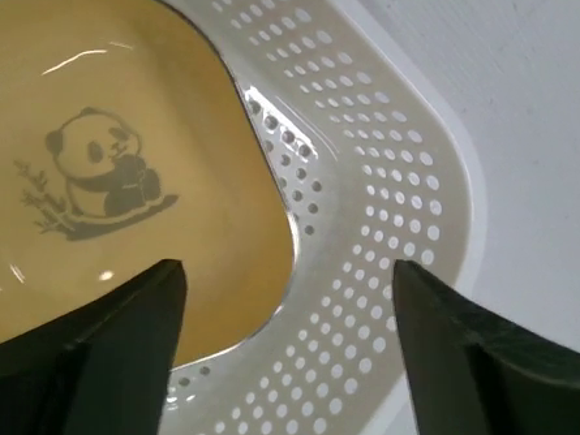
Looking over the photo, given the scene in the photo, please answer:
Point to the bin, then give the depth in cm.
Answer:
(355, 219), 26.5 cm

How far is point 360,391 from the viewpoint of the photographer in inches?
9.14

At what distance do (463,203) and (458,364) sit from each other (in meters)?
0.139

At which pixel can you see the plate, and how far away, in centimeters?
[55,168], 22.7 centimeters

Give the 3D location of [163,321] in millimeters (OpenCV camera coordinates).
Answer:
(-32, 26, 130)

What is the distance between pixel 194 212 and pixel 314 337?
3.56 inches

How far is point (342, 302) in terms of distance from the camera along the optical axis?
0.869 feet

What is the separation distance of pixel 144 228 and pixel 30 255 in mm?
50

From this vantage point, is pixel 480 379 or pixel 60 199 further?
pixel 60 199

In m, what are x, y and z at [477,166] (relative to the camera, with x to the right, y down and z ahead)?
(0.080, -0.022, 0.213)

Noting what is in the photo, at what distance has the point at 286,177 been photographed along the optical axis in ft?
0.874

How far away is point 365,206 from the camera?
258 millimetres

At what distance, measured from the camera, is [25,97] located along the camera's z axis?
8.69 inches

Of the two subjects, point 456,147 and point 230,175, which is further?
point 230,175

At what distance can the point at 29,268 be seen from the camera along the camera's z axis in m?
0.227

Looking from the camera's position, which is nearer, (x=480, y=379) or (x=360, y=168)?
(x=480, y=379)

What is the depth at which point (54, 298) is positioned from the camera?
0.233 m

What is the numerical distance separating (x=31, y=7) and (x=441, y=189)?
0.624 feet

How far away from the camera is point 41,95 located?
22.2 cm
